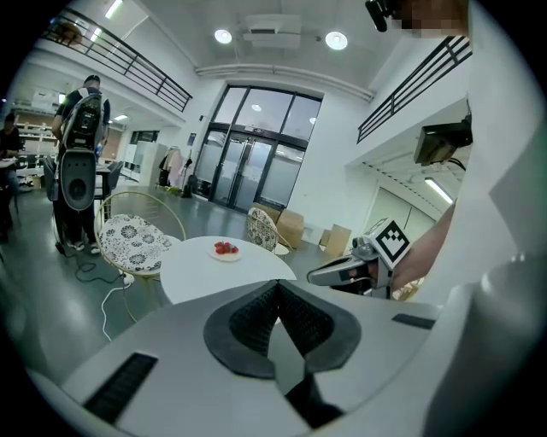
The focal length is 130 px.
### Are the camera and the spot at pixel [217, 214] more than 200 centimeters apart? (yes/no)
yes

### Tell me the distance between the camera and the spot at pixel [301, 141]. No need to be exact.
About 356 centimeters.

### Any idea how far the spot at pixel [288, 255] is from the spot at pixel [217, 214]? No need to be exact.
Approximately 211 centimeters.

